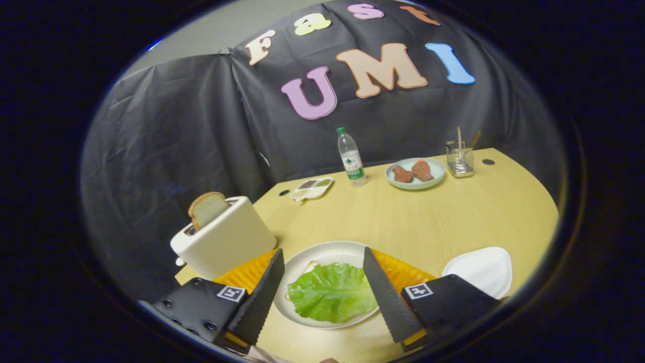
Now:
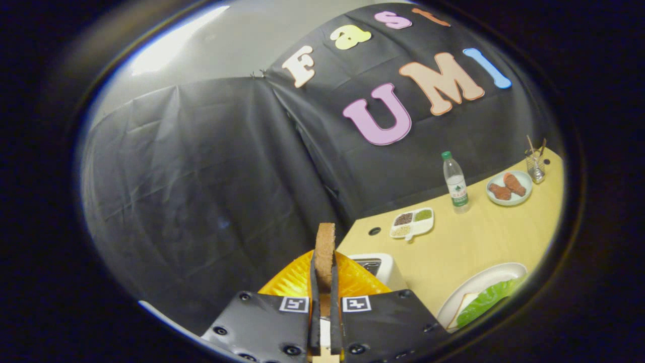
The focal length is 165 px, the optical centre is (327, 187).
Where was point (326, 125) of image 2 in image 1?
[266, 99]
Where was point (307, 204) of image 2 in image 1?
[235, 166]
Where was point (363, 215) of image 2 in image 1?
[286, 179]
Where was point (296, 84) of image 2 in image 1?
[250, 62]
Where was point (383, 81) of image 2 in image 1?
[320, 64]
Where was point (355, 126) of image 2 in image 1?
[289, 101]
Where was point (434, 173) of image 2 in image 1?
hidden
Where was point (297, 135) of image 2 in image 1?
[239, 106]
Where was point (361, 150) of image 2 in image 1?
[290, 122]
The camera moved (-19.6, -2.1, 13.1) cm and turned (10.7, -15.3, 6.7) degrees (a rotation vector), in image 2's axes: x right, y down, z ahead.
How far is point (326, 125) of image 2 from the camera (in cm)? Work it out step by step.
In image 1: (266, 99)
Lens distortion: too large to triangulate
Depth by eye: about 90.6 cm
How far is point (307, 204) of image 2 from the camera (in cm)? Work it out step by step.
In image 1: (235, 166)
Lens distortion: too large to triangulate
Depth by eye: about 87.7 cm
